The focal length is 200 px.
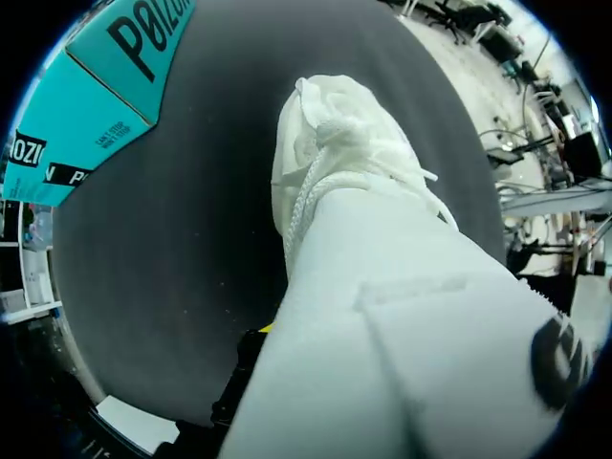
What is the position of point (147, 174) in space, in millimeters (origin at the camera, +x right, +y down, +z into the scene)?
(-155, -59, 144)

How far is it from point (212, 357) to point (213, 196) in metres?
0.14

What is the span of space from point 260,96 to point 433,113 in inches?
7.31

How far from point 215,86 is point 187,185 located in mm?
111

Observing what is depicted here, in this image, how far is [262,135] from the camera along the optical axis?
151 millimetres

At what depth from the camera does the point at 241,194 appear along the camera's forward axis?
0.15 meters

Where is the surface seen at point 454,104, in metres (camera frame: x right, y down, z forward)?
(0.191, -0.170, 0.168)

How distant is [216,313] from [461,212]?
248 millimetres

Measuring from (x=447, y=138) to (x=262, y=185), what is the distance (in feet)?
0.65

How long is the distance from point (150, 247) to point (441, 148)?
30.0 cm

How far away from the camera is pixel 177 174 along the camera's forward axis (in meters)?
0.15

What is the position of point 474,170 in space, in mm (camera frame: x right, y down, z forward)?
(193, -75, 165)

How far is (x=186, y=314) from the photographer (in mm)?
144

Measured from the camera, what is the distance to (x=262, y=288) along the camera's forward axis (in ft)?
0.49

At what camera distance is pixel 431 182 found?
15.9 cm

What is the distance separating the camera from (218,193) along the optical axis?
0.486 ft

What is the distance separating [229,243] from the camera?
5.83 inches

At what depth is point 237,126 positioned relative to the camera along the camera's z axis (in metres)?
0.15
